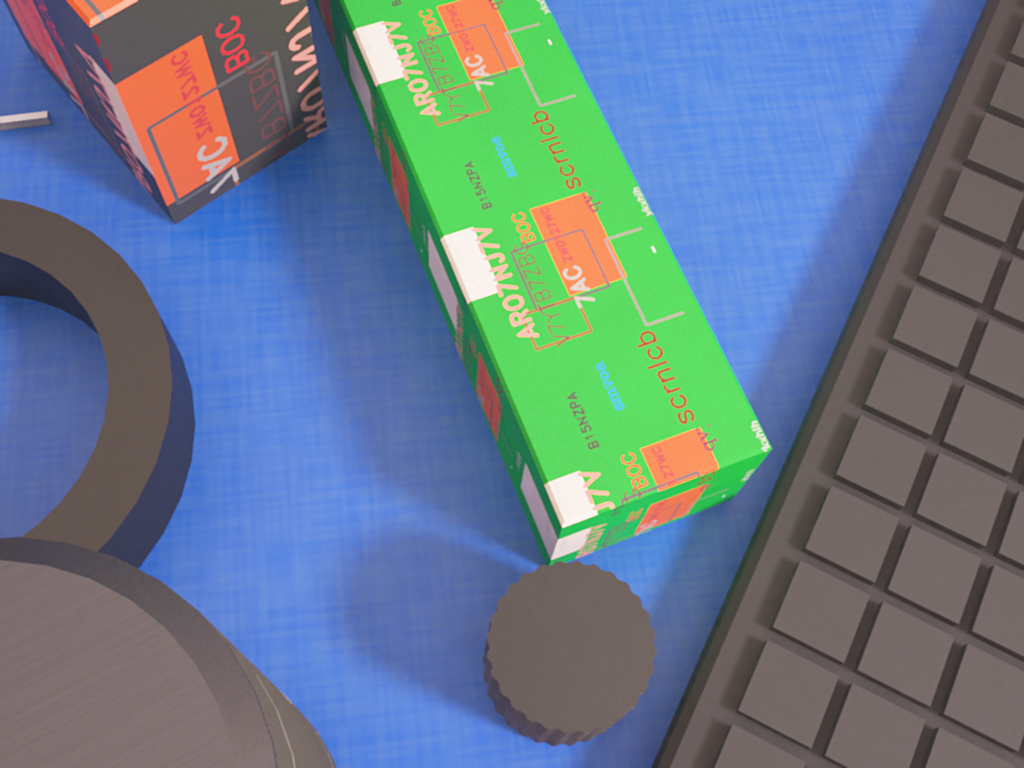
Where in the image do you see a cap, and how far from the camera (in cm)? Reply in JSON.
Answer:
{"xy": [567, 653], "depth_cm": 21.8}

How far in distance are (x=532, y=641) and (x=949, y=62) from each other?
20.9cm

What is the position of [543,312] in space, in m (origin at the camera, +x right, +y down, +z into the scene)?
(0.007, -0.015, 0.237)

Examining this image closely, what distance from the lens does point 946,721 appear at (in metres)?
0.231

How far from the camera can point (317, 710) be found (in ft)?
0.783

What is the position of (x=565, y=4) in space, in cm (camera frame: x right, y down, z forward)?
(1.5, -10.8, 31.7)

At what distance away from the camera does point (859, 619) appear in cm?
23.5

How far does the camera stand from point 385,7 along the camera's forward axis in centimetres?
26.7

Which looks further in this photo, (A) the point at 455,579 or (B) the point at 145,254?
(B) the point at 145,254

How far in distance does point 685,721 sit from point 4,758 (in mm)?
140

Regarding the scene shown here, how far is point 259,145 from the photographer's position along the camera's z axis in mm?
281

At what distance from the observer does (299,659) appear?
0.243 meters

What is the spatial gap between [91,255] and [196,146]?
3.6 cm

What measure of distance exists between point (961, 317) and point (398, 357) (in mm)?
135

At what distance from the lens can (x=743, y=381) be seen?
274mm

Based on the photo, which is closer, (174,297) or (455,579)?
(455,579)

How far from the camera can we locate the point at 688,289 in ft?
0.792
